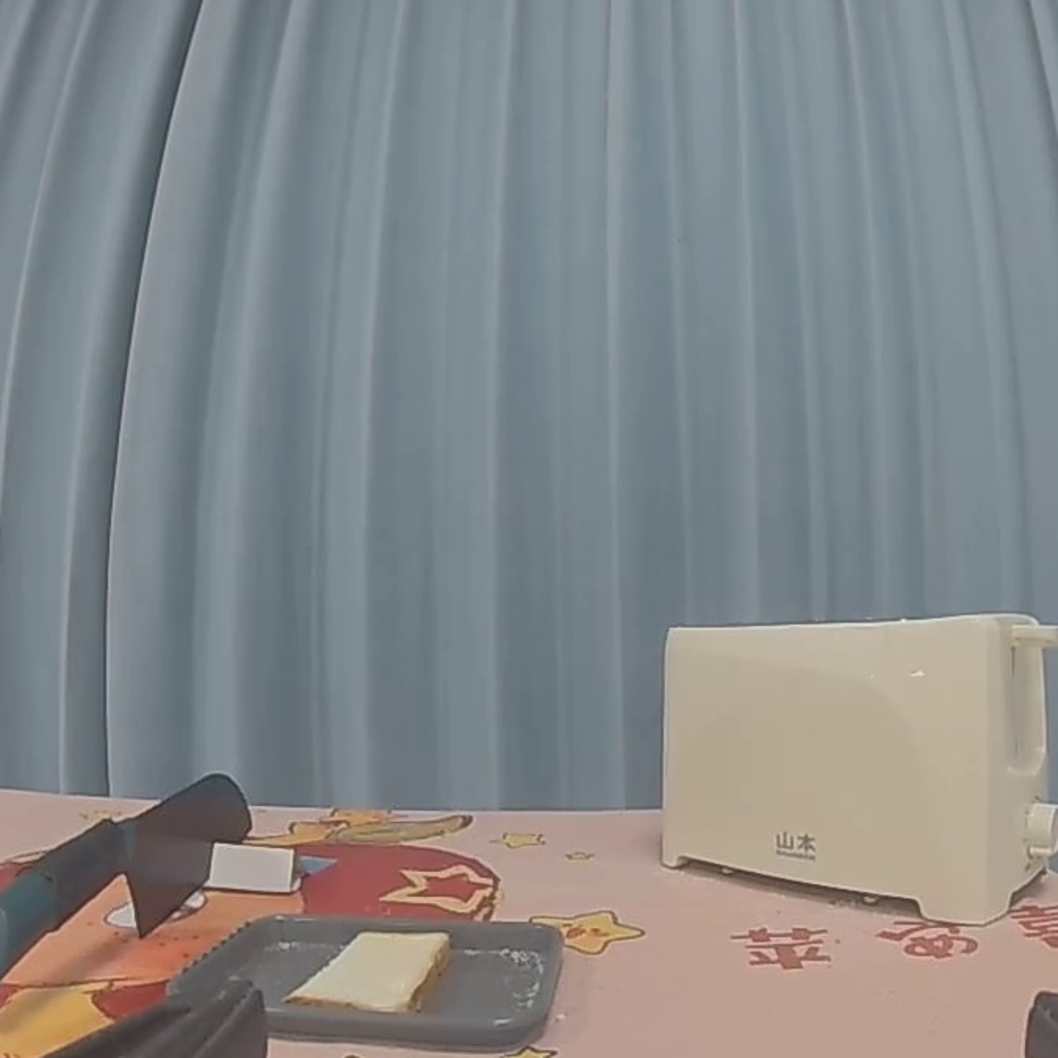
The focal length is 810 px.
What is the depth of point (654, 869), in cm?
52.3
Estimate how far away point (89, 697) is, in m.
1.18
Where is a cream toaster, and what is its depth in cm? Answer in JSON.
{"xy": [866, 756], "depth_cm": 42.9}
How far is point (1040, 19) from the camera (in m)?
1.26
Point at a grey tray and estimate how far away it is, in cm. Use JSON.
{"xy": [271, 966], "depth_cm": 33.8}
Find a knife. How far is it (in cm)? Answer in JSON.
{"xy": [168, 849], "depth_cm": 39.6}
